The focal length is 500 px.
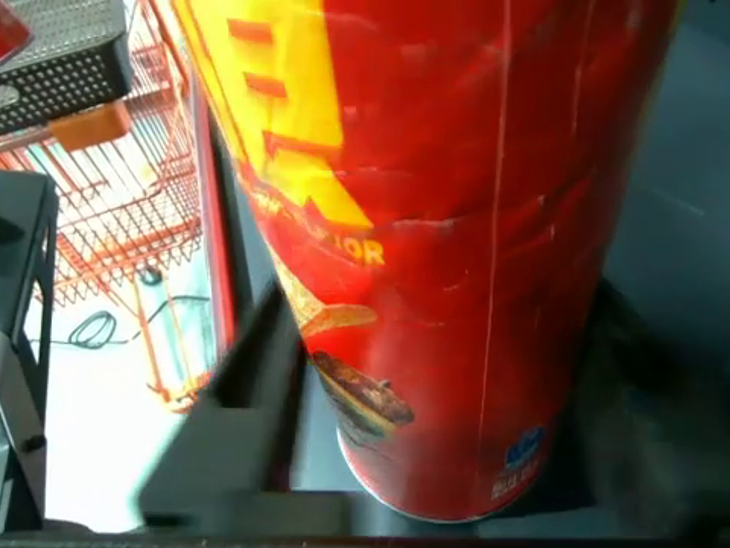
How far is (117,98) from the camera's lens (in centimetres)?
65.7

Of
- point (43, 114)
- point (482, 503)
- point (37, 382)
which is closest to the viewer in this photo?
point (482, 503)

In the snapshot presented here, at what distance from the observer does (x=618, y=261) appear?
0.201m

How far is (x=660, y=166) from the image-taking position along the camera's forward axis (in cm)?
23.1

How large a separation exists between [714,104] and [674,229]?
0.344ft

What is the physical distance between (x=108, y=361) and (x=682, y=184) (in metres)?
1.373

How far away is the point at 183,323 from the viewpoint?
1351mm

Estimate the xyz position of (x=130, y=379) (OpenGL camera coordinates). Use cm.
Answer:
(-56.6, -25.6, -125.7)

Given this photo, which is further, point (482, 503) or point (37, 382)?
point (37, 382)

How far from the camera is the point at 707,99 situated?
0.259 m

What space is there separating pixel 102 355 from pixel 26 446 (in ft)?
3.555

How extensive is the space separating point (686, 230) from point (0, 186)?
54.3 cm

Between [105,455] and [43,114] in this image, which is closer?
[43,114]

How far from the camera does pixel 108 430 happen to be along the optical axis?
1166 millimetres

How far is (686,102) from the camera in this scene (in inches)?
10.27

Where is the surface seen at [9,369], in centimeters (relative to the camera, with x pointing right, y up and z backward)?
(-24.3, -6.5, -36.2)

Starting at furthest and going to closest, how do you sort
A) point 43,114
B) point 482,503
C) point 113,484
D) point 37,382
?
point 113,484, point 43,114, point 37,382, point 482,503

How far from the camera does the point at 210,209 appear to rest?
264 mm

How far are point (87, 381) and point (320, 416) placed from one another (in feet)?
4.290

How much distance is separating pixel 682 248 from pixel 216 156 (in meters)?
0.245

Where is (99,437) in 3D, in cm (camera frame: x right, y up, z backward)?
(-58.7, -36.4, -115.8)

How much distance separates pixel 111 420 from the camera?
1.181 metres

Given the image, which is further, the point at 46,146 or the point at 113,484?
the point at 113,484
